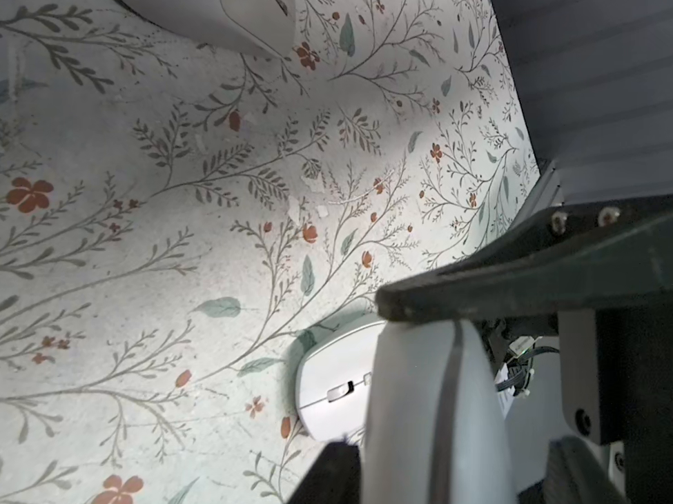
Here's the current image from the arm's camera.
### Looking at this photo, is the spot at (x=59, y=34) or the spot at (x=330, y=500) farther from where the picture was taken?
the spot at (x=59, y=34)

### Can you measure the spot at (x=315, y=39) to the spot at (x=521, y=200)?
367 millimetres

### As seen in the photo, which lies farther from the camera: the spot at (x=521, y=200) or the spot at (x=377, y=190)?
the spot at (x=521, y=200)

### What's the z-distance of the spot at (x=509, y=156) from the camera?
560 millimetres

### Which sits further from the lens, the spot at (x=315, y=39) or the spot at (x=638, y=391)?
the spot at (x=315, y=39)

